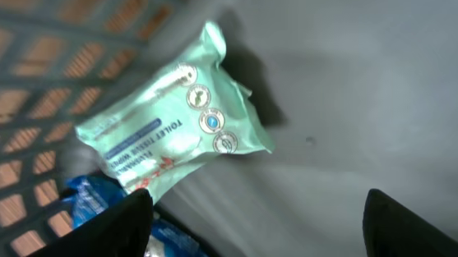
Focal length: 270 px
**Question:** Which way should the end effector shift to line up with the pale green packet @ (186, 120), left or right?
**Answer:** left

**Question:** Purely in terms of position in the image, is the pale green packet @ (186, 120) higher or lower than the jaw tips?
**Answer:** higher

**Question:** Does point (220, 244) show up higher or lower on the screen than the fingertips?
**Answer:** lower

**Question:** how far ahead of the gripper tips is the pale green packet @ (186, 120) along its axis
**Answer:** about 0.063 m

